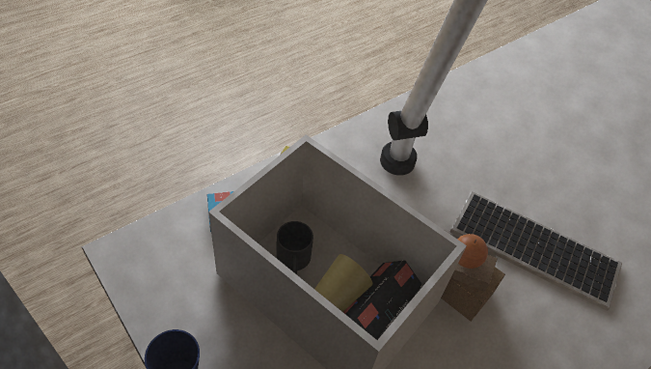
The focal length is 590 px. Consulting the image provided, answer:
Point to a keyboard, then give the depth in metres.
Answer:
(540, 249), 1.293 metres

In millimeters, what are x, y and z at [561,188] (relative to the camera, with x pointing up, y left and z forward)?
(-10, -575, 1428)

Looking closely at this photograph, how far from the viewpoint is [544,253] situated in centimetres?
128.8

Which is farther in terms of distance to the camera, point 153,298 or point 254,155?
point 254,155

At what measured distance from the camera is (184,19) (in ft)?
8.960

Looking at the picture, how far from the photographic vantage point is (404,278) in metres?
1.140

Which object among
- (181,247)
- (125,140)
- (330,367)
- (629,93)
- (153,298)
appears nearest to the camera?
(330,367)

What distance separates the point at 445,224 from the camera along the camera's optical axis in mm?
1335

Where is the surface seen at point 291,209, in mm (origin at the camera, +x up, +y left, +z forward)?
(-54, 75, 1301)

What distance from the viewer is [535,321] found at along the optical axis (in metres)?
1.205

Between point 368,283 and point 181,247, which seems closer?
point 368,283

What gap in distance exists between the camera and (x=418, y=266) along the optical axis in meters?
1.158

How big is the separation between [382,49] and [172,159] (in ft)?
3.657

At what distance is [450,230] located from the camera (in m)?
1.314

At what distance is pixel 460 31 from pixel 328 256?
53.6 centimetres

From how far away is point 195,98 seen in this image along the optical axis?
242.2cm

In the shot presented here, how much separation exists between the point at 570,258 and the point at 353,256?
1.567 ft

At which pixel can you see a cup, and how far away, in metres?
(343, 282), 1.090 metres

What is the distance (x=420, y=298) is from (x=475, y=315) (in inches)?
11.32
